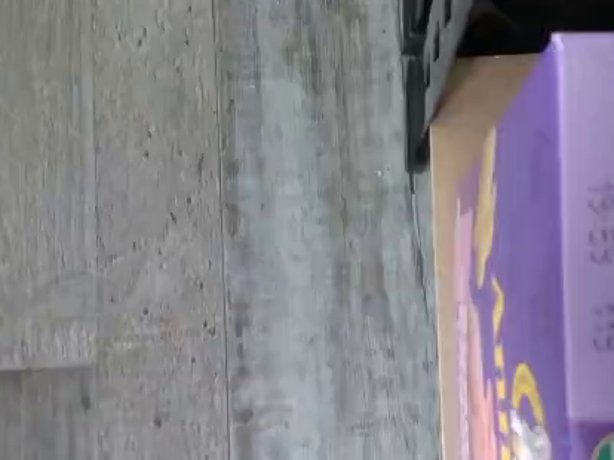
the spot at pixel <393, 8> camera distance (cm): 41.5
the spot at pixel <202, 266> distance from viewpoint (cm): 40.6
lens-to-spot at pixel <522, 318> distance (cm): 16.0
viewer distance to the spot at pixel <123, 261> (cm): 40.8
